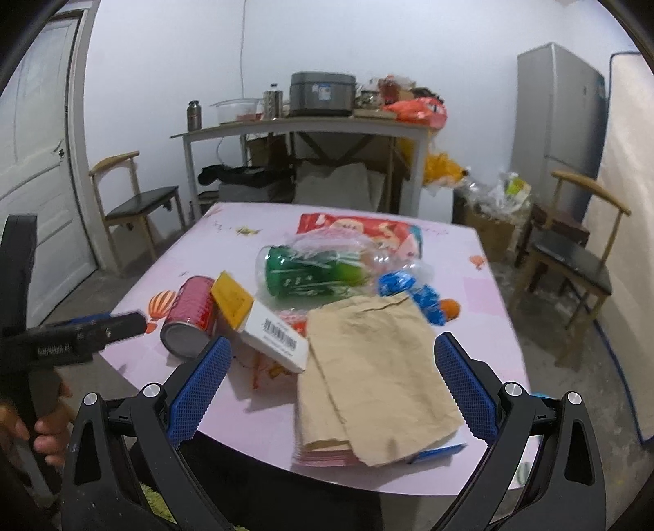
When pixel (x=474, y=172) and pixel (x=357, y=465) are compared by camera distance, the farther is pixel (x=474, y=172).
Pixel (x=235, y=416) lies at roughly 19 centimeters from the camera.
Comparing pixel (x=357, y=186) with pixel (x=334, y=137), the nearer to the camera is pixel (x=357, y=186).
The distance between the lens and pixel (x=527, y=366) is 70 centimeters.
